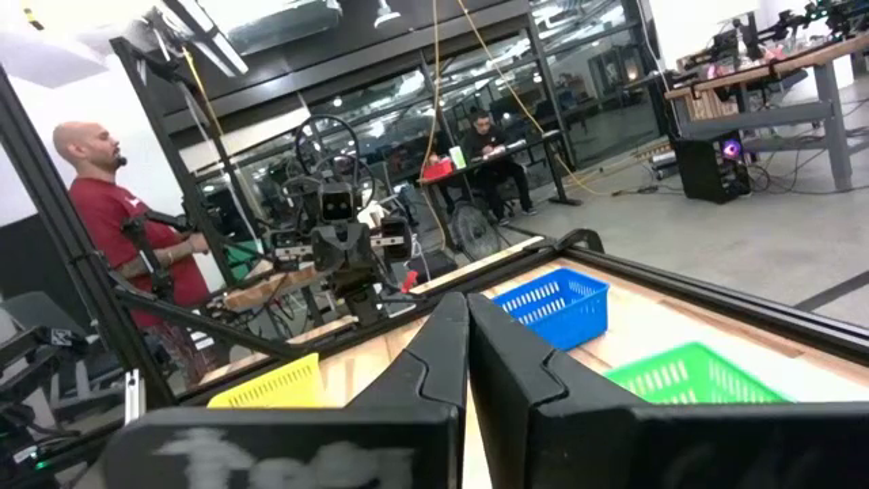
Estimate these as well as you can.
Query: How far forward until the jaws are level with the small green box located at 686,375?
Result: 19.4 cm from the fingertips.
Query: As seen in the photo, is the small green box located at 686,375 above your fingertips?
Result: No.
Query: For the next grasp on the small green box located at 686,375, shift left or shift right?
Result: I'm going with right.
